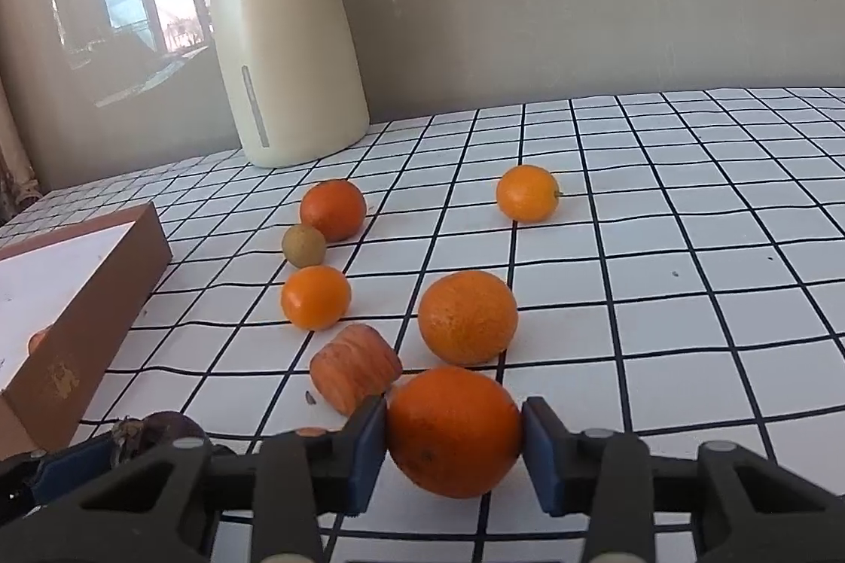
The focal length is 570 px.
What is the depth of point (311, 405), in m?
0.221
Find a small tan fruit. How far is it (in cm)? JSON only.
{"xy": [303, 245], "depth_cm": 31.2}
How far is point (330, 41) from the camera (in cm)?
47.5
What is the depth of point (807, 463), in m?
0.148
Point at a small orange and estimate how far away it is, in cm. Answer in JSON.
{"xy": [315, 296], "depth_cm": 25.5}
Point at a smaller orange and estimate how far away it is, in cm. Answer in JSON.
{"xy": [529, 195], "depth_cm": 31.2}
